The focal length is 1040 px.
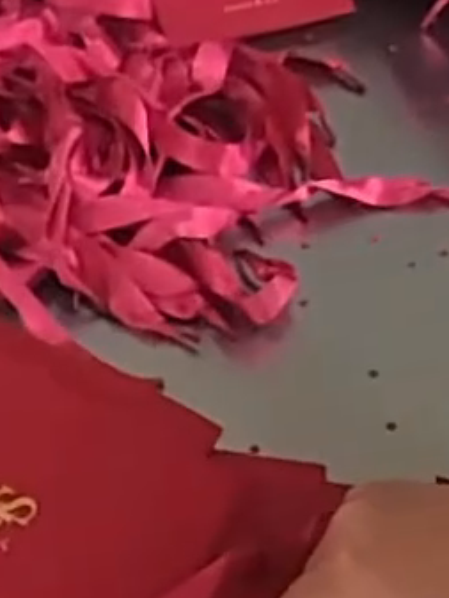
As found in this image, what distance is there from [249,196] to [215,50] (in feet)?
0.36

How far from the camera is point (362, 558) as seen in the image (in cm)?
35.4

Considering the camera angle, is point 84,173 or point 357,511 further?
point 84,173

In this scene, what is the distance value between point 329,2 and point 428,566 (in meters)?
0.49

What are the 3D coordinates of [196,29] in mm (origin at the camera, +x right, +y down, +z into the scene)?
(-20, -183, 721)

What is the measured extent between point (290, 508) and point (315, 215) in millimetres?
225

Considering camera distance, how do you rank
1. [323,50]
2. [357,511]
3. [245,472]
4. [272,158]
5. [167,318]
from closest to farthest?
[357,511] → [245,472] → [167,318] → [272,158] → [323,50]

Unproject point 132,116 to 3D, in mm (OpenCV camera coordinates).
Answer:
(-54, -106, 609)

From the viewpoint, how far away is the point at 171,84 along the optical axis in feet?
2.07

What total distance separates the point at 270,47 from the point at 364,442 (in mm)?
306

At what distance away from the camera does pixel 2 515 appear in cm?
42.2

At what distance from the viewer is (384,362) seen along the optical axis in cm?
81.5

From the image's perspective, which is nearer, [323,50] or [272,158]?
[272,158]

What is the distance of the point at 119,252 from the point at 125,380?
84 millimetres

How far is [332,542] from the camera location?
14.35 inches

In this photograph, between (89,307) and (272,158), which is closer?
(89,307)

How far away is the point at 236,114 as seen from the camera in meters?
0.66

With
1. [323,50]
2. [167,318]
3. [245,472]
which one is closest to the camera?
[245,472]

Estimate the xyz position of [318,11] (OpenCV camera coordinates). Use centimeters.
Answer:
(6.5, -20.0, 74.8)

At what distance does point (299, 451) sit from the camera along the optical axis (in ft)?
2.65

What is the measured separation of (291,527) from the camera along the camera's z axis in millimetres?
435

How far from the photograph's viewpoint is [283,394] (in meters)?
0.81

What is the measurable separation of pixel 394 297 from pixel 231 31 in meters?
0.24
